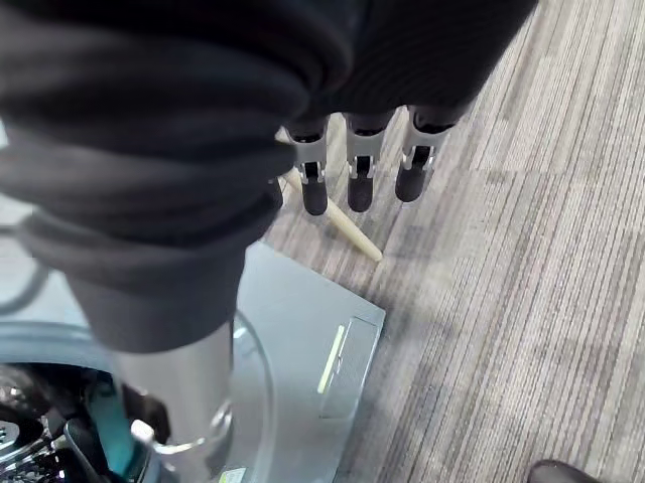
Question: Depth reading at the spot at (70,69)? Report lengths in cm.
Answer: That's 3.7 cm.

Question: I need to know which is nearer the camera, the spot at (308,175) or the spot at (36,251).
Answer: The spot at (36,251) is the nearer one.

Question: Distance of the spot at (414,182) from the lens? Report lengths in cm.
Answer: 14.6 cm, roughly.

Question: In this picture, how far from the camera is the spot at (199,65)? Report lengths in cm.
Answer: 4.1 cm from the camera.

Question: Depth to the spot at (386,89), please. Report lengths in cm.
Answer: The spot at (386,89) sits about 7.1 cm away.

Question: How much is the distance from the spot at (414,182) to the spot at (386,89)? Report lengths in cm.
Answer: I'd say 8.2 cm.

Question: What is the distance between the spot at (36,251) and the spot at (308,175), measured point to point? Report lengths in cm.
Answer: The distance is about 11.1 cm.

Question: Q: distance between the spot at (199,65) and the spot at (182,455)? Report lengths in cm.
Answer: Close to 10.2 cm.

